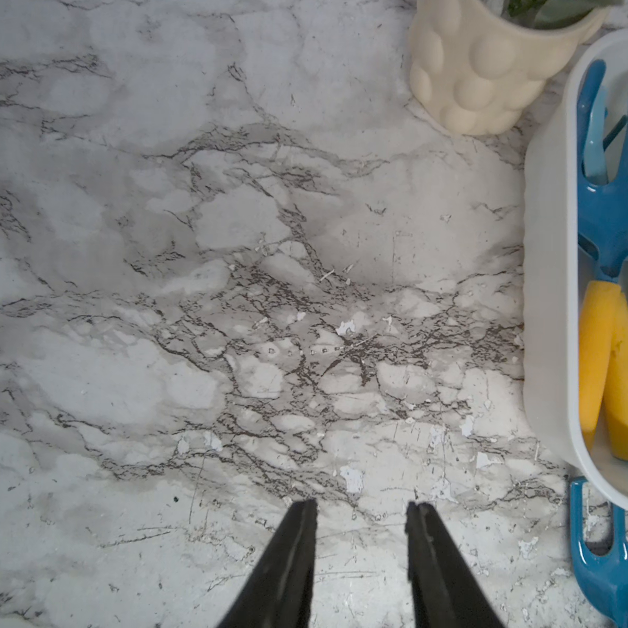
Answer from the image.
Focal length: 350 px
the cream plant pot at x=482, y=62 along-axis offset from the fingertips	16.0 cm
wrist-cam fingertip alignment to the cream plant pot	6.4 cm to the right and 11.8 cm up
